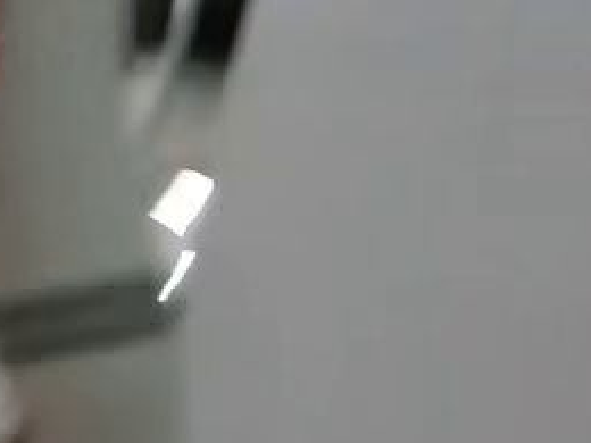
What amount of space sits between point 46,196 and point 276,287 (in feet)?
1.221

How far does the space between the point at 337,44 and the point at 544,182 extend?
15.3 centimetres

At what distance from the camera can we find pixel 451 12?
2.763 feet

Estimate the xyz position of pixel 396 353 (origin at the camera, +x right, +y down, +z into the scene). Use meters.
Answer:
(0.059, 0.077, 0.794)

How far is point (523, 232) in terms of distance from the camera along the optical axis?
0.800 metres

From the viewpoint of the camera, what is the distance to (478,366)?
0.784m

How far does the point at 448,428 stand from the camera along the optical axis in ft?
2.556

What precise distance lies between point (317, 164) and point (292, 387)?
136 mm

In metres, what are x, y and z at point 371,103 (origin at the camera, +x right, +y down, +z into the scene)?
(0.046, -0.071, 0.835)

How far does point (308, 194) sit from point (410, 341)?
0.109 m

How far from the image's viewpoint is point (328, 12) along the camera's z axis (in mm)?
855

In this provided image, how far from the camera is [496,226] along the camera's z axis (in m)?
0.804

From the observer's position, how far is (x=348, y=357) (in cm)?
79.8

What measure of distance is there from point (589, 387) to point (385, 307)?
126mm

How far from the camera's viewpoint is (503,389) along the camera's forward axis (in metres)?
0.779

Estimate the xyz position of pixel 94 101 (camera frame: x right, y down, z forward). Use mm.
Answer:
(-64, -38, 450)

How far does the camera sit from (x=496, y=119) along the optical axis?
2.692ft

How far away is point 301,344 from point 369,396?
0.051m
